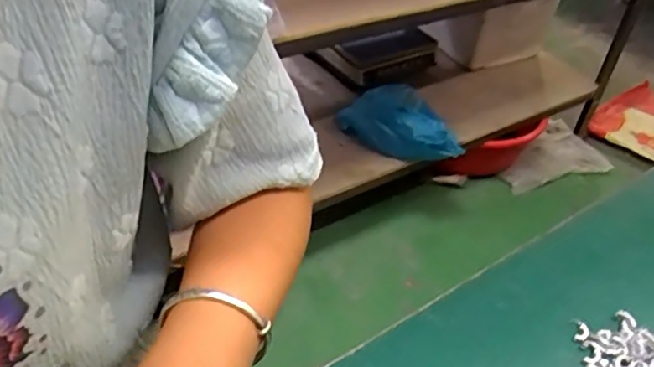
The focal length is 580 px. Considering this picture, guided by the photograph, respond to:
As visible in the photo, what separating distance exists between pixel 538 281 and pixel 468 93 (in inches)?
46.52

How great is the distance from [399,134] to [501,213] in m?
0.428

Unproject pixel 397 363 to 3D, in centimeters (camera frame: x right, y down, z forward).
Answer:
(4.2, 10.6, 34.0)

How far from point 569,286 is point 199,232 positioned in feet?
0.825

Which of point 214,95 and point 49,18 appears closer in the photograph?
point 49,18

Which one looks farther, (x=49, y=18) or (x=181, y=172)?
(x=181, y=172)

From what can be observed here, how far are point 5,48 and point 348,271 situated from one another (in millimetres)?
1103

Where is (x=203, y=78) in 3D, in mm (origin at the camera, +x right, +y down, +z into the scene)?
(-53, -45, 248)

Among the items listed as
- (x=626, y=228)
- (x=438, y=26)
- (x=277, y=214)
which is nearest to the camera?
(x=277, y=214)

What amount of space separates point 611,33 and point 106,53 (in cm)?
228.5

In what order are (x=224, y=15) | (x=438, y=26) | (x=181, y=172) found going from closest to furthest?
(x=224, y=15) → (x=181, y=172) → (x=438, y=26)

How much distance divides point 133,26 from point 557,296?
31.3cm

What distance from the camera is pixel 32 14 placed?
198 mm

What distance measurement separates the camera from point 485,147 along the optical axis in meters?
1.401

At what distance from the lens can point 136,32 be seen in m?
0.232

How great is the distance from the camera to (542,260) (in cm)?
40.8

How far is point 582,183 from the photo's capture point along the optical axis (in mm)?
1546

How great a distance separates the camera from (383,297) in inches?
46.85

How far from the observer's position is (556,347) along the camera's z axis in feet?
1.186

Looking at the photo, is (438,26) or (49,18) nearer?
(49,18)

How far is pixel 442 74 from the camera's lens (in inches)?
62.29

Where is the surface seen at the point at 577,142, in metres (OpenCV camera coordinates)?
(0.717, -0.119, 1.652)

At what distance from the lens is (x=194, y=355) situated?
0.258m
